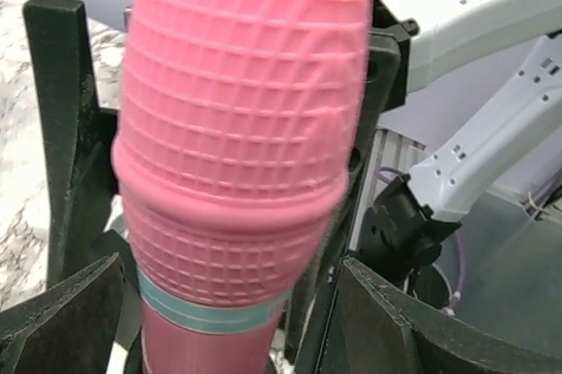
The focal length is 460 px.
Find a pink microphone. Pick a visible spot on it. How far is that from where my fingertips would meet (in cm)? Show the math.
Where the fingertips would meet: at (230, 269), depth ≈ 14.9 cm
Pink microphone: at (244, 63), depth ≈ 7.2 cm
Forward = object depth - fingertip depth = 7.2 - 14.9 = -7.7 cm
Right of the fingertips ≈ 0.6 cm
Down from the fingertips ≈ -4.2 cm
Total distance = √(forward² + right² + down²) = √((-7.7)² + 0.6² + (-4.2)²) = 8.8 cm
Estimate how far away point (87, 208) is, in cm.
19.2
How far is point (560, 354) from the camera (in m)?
0.606
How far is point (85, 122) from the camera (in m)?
0.181
